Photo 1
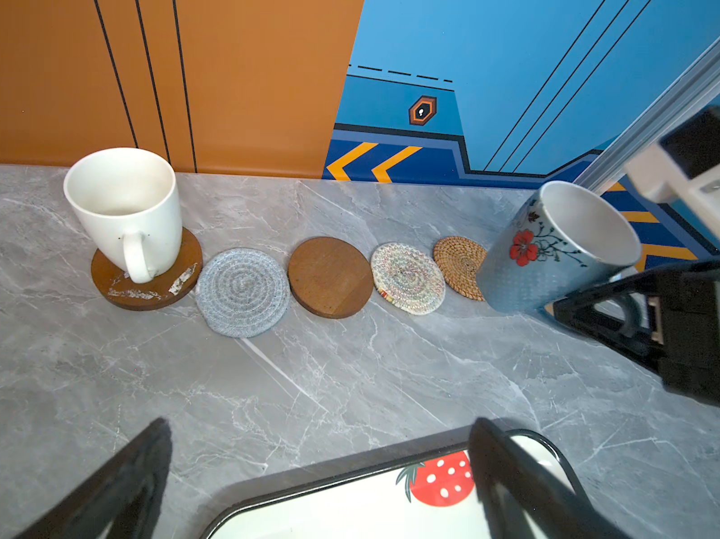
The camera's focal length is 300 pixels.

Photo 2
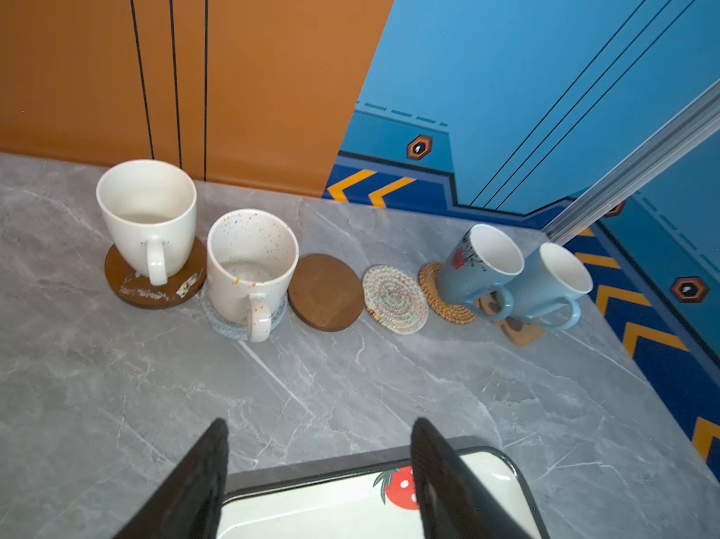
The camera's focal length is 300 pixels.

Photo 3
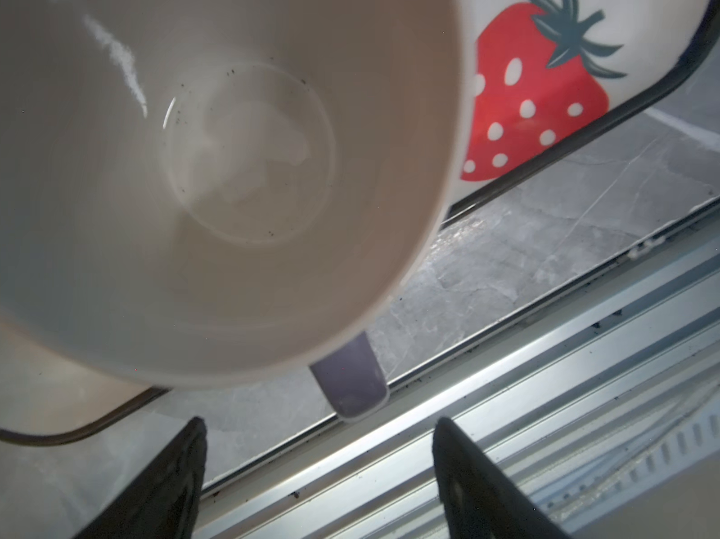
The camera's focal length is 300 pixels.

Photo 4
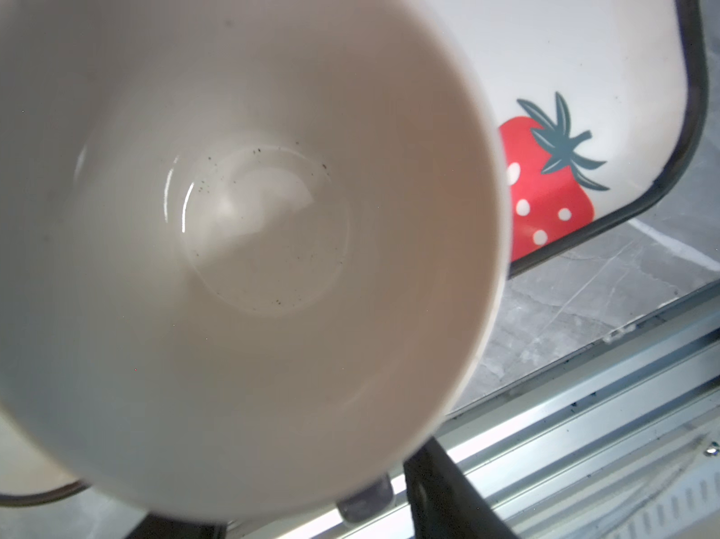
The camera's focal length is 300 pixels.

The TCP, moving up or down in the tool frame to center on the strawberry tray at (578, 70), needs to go 3.9 inches up.
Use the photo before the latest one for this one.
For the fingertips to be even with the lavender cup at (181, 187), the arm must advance 2.3 inches.
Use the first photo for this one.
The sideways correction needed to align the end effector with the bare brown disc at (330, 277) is 0.6 inches to the right.
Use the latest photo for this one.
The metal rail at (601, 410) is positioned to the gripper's right.
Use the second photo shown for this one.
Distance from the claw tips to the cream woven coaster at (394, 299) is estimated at 14.4 inches.
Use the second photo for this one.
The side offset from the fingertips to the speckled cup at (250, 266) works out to 3.4 inches to the left.
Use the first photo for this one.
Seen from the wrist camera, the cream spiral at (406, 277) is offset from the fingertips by 4.7 inches to the right.
